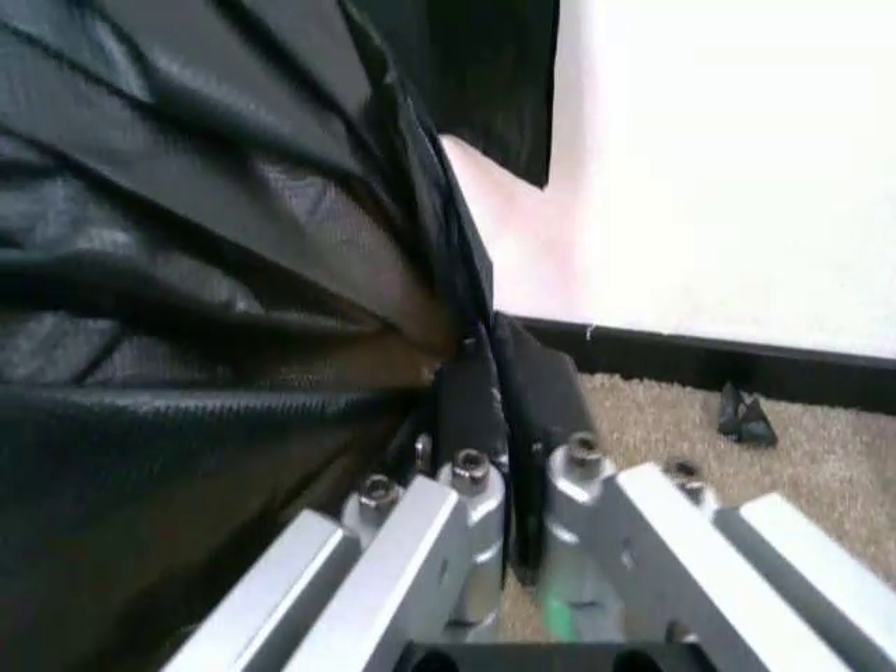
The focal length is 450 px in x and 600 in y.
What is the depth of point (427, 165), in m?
0.134
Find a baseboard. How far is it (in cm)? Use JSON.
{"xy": [807, 377], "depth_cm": 46.2}
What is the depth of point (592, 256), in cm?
46.1
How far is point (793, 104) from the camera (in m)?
0.343
